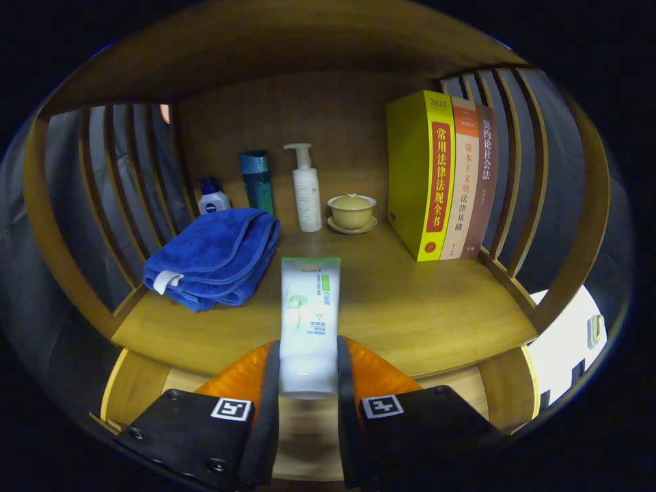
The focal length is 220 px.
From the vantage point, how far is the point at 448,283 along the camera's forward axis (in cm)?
26.7

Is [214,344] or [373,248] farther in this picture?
[373,248]

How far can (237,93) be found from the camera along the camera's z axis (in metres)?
0.300

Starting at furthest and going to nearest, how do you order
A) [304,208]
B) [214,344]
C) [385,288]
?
1. [304,208]
2. [385,288]
3. [214,344]

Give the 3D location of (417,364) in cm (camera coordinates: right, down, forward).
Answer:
(8.5, 12.3, 16.7)

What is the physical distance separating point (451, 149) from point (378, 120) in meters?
0.190

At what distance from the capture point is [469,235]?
295 mm

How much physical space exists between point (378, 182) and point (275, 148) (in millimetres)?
214

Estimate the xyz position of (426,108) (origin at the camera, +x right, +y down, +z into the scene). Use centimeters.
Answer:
(12.2, -18.9, 19.8)

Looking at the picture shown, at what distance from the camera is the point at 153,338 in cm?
18.6

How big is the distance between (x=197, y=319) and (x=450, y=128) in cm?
40.9

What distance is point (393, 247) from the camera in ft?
1.191

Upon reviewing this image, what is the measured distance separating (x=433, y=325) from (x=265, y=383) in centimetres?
19.0

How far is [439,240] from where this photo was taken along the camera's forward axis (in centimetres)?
30.1

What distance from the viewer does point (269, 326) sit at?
21.5cm

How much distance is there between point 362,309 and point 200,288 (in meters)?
0.185

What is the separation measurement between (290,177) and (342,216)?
0.140 metres

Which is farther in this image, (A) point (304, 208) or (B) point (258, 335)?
(A) point (304, 208)

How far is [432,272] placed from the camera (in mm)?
290

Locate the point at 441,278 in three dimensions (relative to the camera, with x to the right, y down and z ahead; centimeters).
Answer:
(15.7, 4.9, 27.7)

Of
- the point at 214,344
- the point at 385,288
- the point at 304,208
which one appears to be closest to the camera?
the point at 214,344

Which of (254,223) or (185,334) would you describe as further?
(254,223)

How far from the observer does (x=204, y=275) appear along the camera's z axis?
0.223 metres
